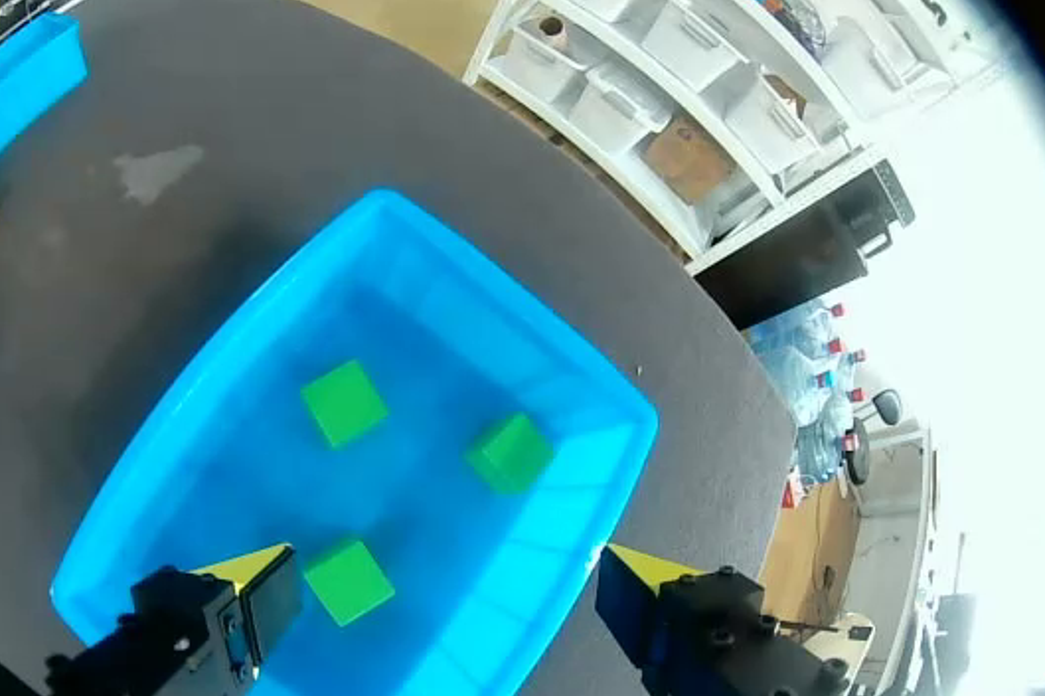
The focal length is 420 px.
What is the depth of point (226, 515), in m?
0.17
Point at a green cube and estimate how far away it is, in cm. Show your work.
Position in the image: (342, 400)
Endpoints: (328, 374), (362, 434)
Apparent size = √((362 − 328)² + (434 − 374)²) = 69 px
Actual size ≈ 3.0 cm
Depth = focal length × actual size / apparent size = 420 × 3.0 / 69 = 18.3 cm
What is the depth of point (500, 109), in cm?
29.1
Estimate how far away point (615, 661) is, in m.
0.23
